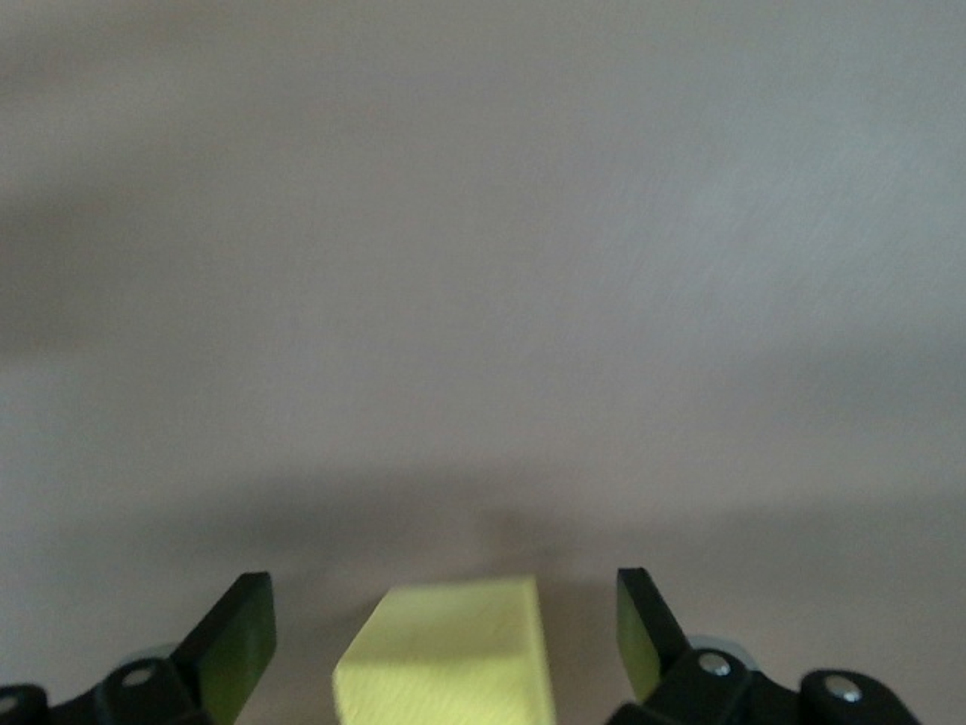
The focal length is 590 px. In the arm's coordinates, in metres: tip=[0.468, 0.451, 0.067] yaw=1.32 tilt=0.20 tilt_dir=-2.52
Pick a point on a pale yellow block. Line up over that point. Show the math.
Pale yellow block: at (444, 653)
Spot straight below the gripper: (484, 517)
Error right in the image: about -0.003 m
Error up in the image: about -0.025 m
Image right, in the arm's axes = (cos(yaw), sin(yaw)) = (cos(1.32), sin(1.32)) = (0.248, 0.969)
Image up, in the arm's axes = (-sin(yaw), cos(yaw)) = (-0.969, 0.248)
Move = error right * image right + error up * image up = -0.003 * (0.248, 0.969) + (-0.025) * (-0.969, 0.248) = (0.023, -0.009) m
Goal = tip + move = (0.468, 0.451) + (0.023, -0.009) = (0.491, 0.442) m
Distance to move = sqrt(0.023^2 + (-0.009)^2) = 0.025 m
Lined up already (within 0.02 m)? 0.025 >= 0.02, so no
